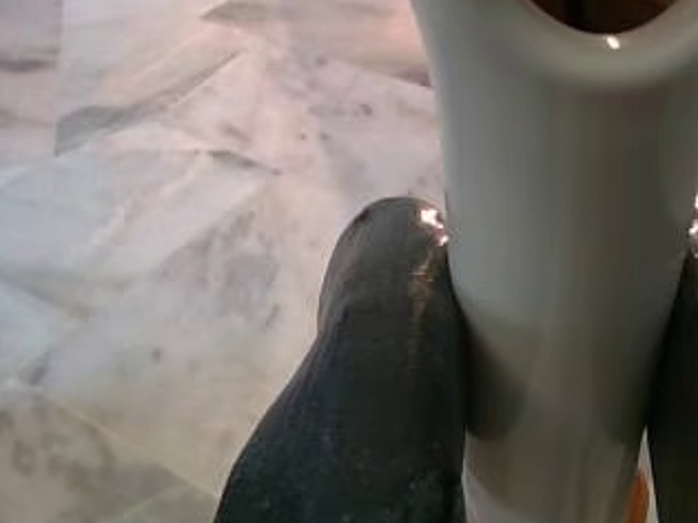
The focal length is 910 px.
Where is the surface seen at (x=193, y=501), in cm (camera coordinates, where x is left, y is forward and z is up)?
(15.2, 95.1, -24.3)

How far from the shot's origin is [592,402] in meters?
0.08

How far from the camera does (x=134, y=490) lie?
3.173 ft

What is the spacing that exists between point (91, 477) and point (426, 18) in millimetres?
987

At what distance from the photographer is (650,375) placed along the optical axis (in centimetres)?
8.1

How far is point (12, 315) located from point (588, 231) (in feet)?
3.86

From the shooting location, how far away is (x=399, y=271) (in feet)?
0.27

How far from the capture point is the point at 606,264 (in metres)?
0.07

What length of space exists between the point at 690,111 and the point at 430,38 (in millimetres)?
19

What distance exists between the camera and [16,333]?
44.82 inches

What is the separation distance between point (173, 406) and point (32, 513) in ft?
0.55

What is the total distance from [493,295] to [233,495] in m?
0.03

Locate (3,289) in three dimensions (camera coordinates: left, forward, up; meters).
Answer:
(0.427, 1.200, -0.033)

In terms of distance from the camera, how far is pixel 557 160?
0.202 feet

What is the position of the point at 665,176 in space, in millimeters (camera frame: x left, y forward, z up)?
(-23, 63, 6)

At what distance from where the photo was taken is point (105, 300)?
1167mm

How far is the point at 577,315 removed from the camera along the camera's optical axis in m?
0.07
